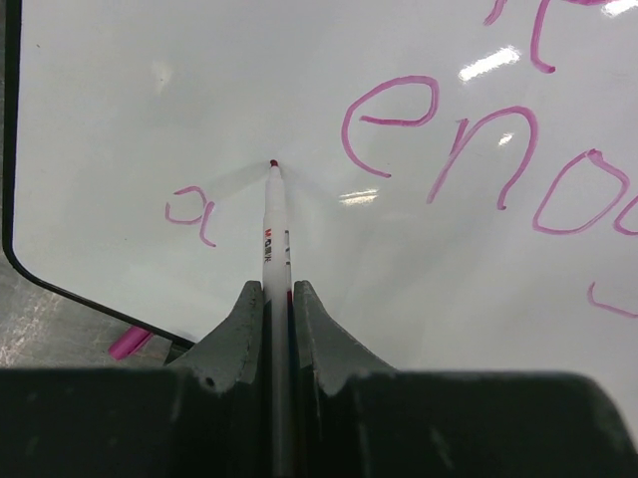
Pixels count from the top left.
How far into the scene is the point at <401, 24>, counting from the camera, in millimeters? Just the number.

156

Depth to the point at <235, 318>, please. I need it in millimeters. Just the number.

106

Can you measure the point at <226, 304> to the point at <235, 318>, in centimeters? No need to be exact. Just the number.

14

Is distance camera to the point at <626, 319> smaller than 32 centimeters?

yes

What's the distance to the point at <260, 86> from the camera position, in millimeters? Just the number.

172

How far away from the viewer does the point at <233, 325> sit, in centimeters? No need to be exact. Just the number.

10

